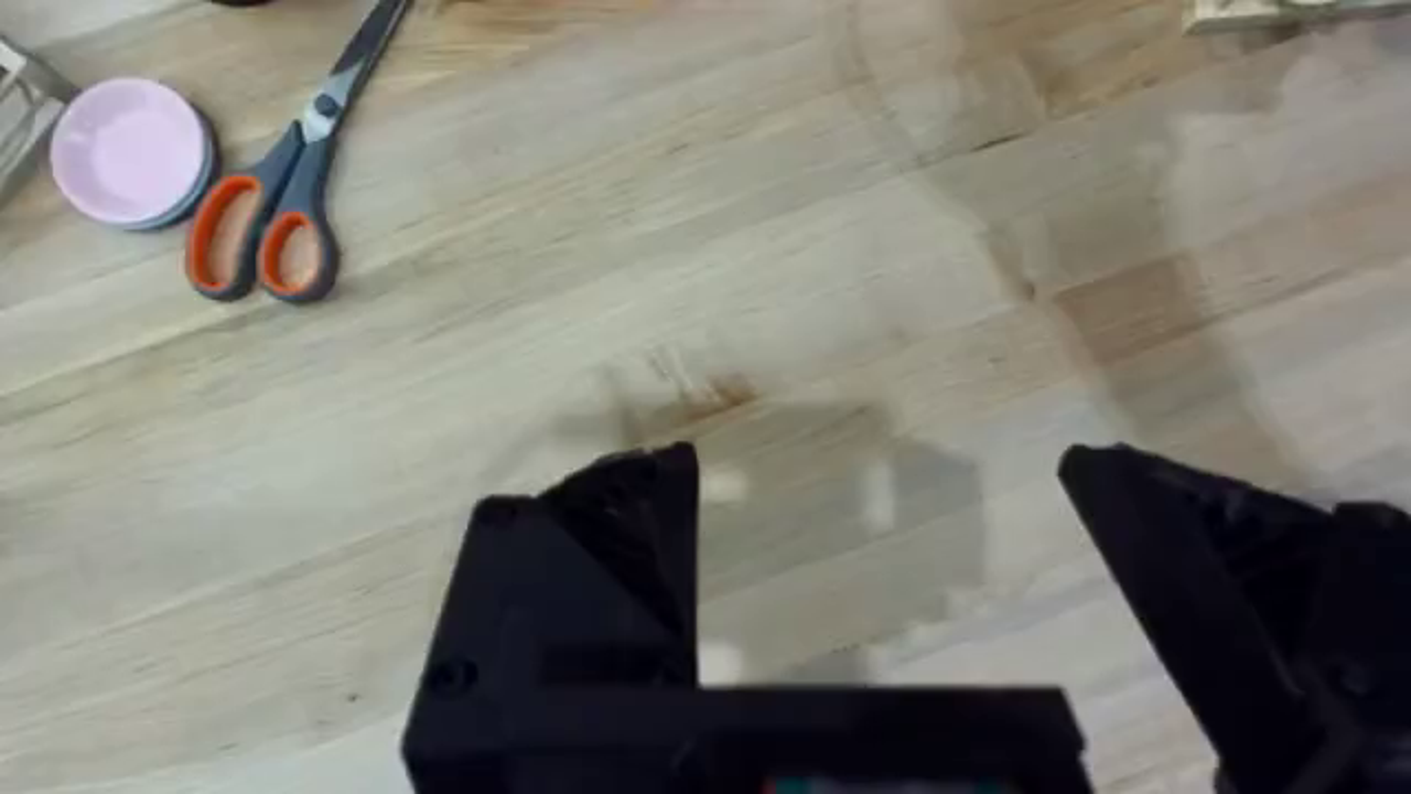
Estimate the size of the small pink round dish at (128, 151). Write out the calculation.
True size ~ 7.9 cm
Opposite edges: (76, 206), (182, 100)
Size in the image = sqrt((182 - 76)**2 + (206 - 100)**2) = 150 px
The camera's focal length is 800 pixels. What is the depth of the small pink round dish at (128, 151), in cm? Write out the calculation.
Distance from the camera = focal length * true size / size in the image = 800 * 7.9 / 150 = 42.1 cm
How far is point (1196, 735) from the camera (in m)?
0.417
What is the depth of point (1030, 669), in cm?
41.9
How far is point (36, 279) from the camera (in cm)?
43.7
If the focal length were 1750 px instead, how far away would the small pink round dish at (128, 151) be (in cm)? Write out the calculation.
Distance from the camera = focal length * true size / size in the image = 1750 * 7.9 / 150 = 92.2 cm
